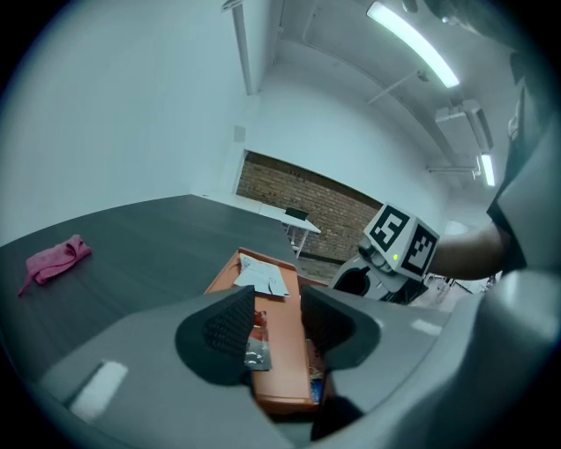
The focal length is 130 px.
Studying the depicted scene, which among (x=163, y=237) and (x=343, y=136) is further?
(x=343, y=136)

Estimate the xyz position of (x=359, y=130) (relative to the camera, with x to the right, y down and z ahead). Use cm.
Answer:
(117.2, -139.0, 157.5)

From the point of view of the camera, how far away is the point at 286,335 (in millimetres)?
129

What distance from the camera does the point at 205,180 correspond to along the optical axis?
1.10 metres

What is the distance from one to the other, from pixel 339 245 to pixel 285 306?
2.27 m

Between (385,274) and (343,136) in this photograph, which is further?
(343,136)

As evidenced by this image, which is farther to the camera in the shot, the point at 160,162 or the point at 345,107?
the point at 345,107

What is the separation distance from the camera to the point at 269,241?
0.58m

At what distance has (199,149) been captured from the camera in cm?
82.6

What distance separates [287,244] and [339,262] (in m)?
2.05

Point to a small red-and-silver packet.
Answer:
[256, 338]

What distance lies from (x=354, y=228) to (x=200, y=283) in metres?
2.37

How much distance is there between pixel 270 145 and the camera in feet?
5.06

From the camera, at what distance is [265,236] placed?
0.62 meters

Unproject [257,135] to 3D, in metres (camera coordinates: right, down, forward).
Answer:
(-0.288, -1.123, 1.484)

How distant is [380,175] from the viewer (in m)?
1.79

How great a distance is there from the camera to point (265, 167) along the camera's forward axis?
67.97 inches

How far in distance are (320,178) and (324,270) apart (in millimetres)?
1388
